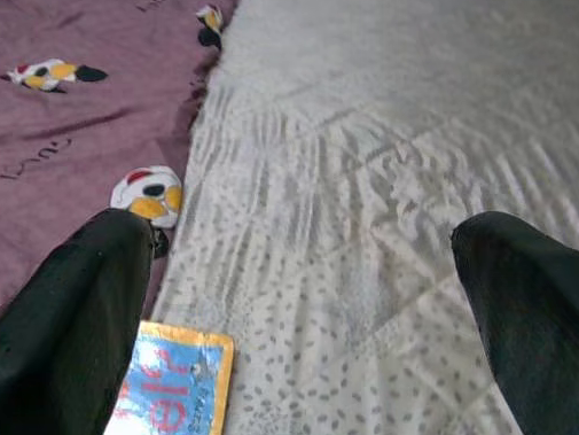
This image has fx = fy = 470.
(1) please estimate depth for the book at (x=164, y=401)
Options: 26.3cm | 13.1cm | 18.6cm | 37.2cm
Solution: 37.2cm
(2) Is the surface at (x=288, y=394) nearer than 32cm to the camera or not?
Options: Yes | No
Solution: No
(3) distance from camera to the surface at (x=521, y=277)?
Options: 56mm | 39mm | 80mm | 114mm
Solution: 80mm
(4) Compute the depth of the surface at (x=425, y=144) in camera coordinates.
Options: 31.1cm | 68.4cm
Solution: 68.4cm
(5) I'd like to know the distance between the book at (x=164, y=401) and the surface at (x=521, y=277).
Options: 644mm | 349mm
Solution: 349mm
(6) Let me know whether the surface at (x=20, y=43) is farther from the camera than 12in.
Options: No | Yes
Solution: Yes
